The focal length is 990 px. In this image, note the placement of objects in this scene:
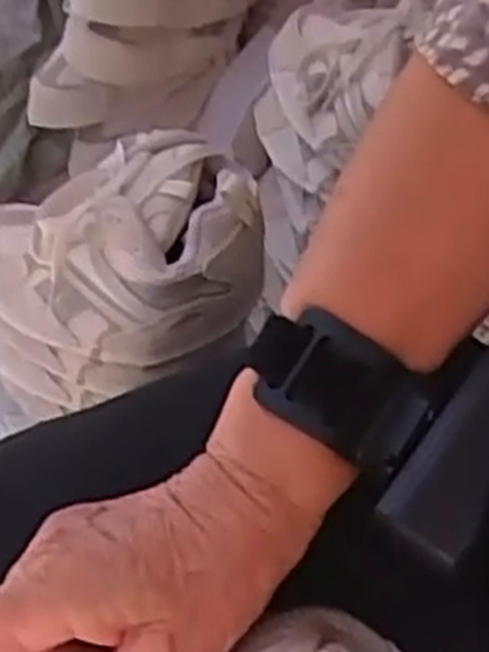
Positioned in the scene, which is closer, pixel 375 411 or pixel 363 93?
pixel 375 411

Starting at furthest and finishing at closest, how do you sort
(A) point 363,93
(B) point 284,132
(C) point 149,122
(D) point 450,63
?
(C) point 149,122, (B) point 284,132, (A) point 363,93, (D) point 450,63

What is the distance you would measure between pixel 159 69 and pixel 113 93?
4.9cm

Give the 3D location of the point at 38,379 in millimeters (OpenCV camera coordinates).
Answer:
(-136, 35, 658)

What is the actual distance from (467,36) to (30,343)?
404mm

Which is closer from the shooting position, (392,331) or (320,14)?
(392,331)

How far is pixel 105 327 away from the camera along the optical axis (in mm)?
568

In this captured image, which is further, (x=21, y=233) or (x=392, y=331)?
(x=21, y=233)

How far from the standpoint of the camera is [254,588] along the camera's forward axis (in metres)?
0.312

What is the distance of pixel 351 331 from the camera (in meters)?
0.312

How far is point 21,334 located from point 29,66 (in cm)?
52.7

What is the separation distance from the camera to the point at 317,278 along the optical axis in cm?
31.8

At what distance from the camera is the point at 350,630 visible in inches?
14.32

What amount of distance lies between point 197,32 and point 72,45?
4.47 inches

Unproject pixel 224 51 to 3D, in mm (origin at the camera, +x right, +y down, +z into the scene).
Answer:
(-19, -256, 914)

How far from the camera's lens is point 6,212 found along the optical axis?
65.3cm

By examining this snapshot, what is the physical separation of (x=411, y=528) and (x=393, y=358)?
5.3cm

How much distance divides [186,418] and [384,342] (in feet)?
0.489

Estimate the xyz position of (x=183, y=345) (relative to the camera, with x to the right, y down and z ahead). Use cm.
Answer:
(-3.5, 1.1, 56.8)

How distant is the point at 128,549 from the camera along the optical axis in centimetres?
30.7

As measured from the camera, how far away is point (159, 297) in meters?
0.543

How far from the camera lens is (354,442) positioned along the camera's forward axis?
323 millimetres

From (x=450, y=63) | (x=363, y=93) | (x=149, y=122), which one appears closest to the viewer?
(x=450, y=63)
